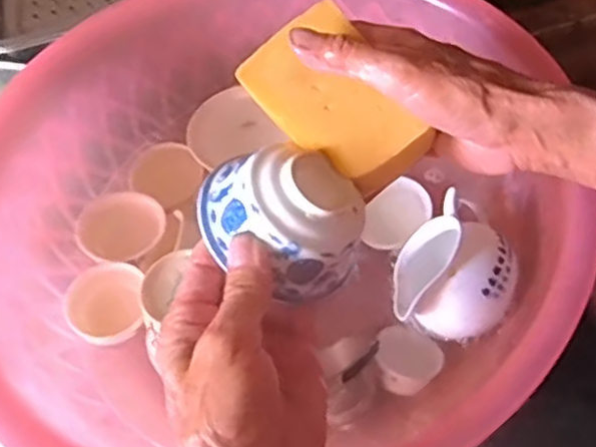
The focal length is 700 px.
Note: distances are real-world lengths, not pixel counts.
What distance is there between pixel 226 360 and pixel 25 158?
27.5 cm

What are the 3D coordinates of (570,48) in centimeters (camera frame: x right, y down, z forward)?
(38.2, -24.6, 92.4)

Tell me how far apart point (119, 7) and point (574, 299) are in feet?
1.25

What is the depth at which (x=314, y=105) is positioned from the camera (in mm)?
363

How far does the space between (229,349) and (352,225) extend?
3.63 inches

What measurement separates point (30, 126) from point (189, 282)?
0.736ft

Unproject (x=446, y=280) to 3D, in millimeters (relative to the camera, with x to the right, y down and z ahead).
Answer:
(95, 36, 438)

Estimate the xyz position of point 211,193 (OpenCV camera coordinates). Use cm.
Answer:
(-4.2, -1.5, 36.2)

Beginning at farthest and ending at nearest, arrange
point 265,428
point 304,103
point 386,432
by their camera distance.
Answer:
point 386,432 → point 304,103 → point 265,428

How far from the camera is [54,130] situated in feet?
1.73

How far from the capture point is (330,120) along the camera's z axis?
0.36 metres

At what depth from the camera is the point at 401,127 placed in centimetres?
35.2

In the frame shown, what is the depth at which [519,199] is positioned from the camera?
19.15 inches

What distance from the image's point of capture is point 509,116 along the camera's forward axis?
326 mm

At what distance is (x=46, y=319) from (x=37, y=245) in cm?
5.3

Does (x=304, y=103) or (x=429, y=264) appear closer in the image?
(x=304, y=103)

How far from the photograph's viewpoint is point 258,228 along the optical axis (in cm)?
33.9

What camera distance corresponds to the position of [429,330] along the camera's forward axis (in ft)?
1.49

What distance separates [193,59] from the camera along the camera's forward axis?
574 mm

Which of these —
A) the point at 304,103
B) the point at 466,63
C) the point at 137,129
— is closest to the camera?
the point at 466,63

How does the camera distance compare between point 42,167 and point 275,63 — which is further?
point 42,167

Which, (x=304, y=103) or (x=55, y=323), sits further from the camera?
(x=55, y=323)

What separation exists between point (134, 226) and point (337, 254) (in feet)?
0.77
